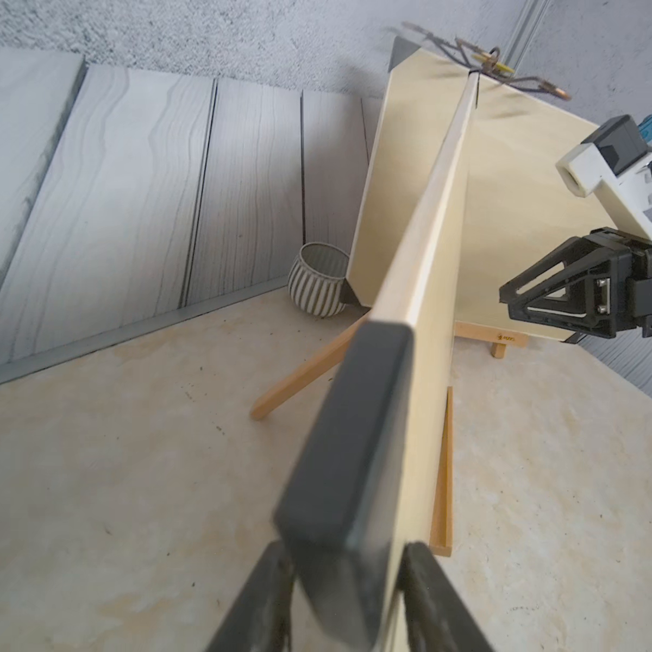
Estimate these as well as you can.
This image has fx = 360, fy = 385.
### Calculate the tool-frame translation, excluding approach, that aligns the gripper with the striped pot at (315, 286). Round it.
left by 0.03 m; down by 0.07 m

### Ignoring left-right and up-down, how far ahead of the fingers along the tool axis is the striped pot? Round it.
0.41 m

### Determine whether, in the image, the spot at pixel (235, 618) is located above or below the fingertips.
below

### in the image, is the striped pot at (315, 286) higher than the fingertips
yes

